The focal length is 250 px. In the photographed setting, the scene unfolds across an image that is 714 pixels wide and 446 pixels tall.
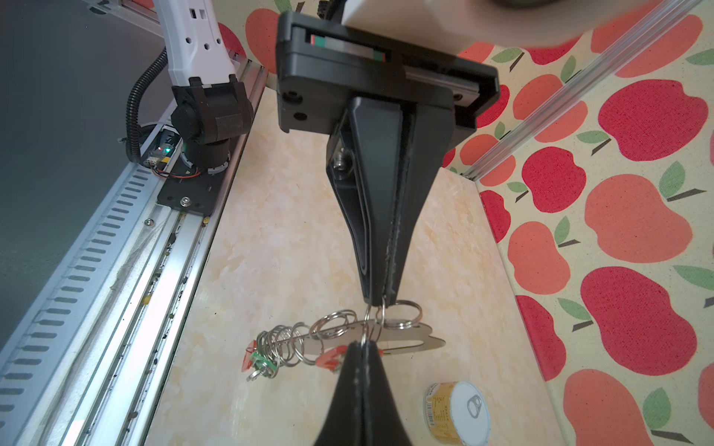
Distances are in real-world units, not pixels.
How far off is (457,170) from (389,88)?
2.940 feet

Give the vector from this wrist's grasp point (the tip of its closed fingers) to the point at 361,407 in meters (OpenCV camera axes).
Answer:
(0.001, -0.003, -0.030)

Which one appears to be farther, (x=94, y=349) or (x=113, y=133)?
(x=113, y=133)

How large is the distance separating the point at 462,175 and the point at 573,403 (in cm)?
59.7

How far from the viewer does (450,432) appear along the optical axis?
13.77 inches

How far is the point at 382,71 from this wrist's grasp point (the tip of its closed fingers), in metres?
0.102

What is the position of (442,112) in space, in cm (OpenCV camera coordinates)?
(3.3, -3.8, 10.3)

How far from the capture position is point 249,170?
1.495 feet

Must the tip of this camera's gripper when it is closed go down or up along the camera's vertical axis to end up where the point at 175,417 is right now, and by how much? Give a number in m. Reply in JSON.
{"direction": "down", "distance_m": 0.152}

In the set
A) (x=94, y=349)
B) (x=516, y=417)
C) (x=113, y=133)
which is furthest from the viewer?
(x=516, y=417)

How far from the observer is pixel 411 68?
0.355ft

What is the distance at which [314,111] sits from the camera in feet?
0.367

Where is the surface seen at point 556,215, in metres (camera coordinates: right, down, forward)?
(0.509, 0.009, 0.650)

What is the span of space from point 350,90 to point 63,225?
40.7 cm

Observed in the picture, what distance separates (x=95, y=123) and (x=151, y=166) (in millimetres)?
98

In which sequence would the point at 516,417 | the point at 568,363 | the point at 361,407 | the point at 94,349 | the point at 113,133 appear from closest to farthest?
the point at 361,407 → the point at 94,349 → the point at 113,133 → the point at 516,417 → the point at 568,363

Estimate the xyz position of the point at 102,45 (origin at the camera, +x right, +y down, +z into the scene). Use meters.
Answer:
(-0.450, -0.271, 0.434)

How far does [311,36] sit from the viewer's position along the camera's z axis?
0.314 feet

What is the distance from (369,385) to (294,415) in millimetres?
320

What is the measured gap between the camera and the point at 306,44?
9.0cm

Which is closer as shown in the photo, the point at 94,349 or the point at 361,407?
the point at 361,407

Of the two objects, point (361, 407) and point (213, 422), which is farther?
point (213, 422)

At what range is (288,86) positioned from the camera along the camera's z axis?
92 millimetres

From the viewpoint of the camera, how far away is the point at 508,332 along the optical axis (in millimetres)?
576

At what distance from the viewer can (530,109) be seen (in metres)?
0.730

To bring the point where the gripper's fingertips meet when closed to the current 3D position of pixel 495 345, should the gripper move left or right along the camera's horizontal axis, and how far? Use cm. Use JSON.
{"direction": "right", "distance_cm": 29.1}

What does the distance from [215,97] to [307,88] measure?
288mm
